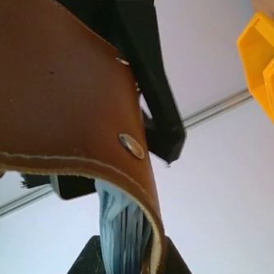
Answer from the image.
The additional distance from the camera to the spot at pixel column 45, row 12, beyond the blue-grey sleeves at column 121, row 266, is 28mm.
The camera is separated from the spot at pixel column 134, row 25 by 139mm.
The depth at the spot at pixel column 214, row 76 is 851mm.
The distance from the camera to the spot at pixel column 229, row 201 is 745mm.
From the spot at pixel column 229, row 201 to the blue-grey sleeves at column 121, row 266 it is 713mm.
Relative to the camera, the spot at pixel column 272, row 63 sits at a depth of 532mm.
The spot at pixel column 77, row 2 and the spot at pixel column 15, row 270 differ in depth, and the closer of them is the spot at pixel column 77, row 2.
